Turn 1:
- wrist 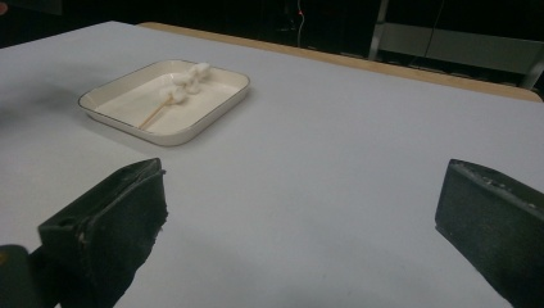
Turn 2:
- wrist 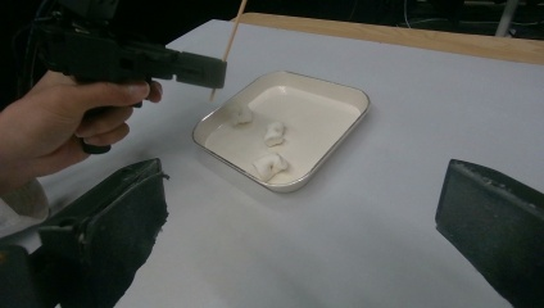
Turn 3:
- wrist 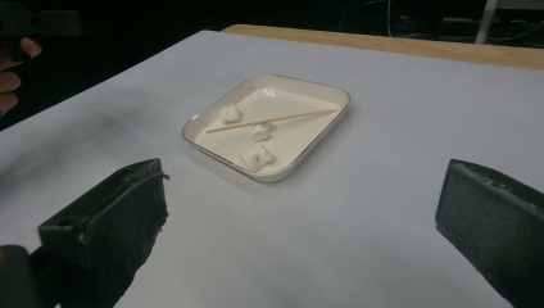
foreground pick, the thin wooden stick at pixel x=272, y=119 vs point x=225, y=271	Point x=225, y=271.
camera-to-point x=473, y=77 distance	0.309 m.
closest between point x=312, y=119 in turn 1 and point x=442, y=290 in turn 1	Point x=442, y=290 in turn 1.
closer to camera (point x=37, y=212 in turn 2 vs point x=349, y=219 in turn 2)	Point x=349, y=219 in turn 2.
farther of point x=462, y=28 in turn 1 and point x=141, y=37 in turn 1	Point x=462, y=28 in turn 1.
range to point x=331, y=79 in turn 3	0.368 m.
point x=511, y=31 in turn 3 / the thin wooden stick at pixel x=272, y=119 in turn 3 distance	1.942 m.
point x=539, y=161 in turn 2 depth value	0.211 m.
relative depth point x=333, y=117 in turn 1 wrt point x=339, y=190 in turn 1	0.085 m.
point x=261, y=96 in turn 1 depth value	0.343 m.
